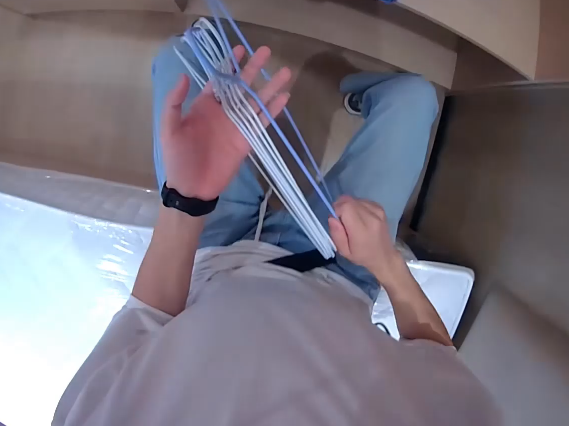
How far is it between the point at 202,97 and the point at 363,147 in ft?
1.047

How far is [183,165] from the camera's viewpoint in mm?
293

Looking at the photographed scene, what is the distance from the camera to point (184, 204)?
0.994 feet

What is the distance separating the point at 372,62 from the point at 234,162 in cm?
81.0

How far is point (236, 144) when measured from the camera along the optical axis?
31.8 cm

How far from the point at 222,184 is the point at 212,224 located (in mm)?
200

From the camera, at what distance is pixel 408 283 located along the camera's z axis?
42.9cm

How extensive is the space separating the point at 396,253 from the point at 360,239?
0.081 metres

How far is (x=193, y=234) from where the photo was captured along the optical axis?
33.0 centimetres

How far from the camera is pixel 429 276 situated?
25.36 inches

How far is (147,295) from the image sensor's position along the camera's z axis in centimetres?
33.2

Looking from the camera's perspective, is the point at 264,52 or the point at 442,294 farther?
the point at 442,294

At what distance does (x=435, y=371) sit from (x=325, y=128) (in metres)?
0.840

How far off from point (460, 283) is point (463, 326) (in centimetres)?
12.8

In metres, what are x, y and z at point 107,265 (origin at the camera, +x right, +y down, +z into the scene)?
(-0.361, 0.104, 0.548)

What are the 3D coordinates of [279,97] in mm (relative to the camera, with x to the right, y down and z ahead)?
(-7, -120, 306)

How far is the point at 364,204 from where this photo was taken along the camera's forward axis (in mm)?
380

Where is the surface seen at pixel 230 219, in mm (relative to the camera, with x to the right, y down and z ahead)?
(-90, 11, 516)

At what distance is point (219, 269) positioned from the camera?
477 mm

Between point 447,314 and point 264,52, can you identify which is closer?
point 264,52
